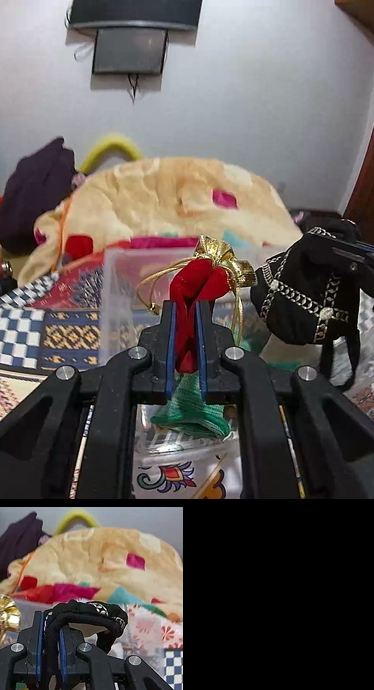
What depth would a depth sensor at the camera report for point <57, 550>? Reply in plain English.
71.0 cm from the camera.
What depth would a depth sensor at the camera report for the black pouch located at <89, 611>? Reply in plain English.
12.1 cm from the camera.
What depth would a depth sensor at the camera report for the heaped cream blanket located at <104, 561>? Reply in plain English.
64.9 cm from the camera.
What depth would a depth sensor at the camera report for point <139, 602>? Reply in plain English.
46.7 cm from the camera.
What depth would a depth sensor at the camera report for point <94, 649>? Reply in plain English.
8.5 cm from the camera.
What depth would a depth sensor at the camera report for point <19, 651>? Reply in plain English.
7.4 cm from the camera.
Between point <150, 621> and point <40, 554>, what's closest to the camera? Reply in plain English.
Should be point <150, 621>.
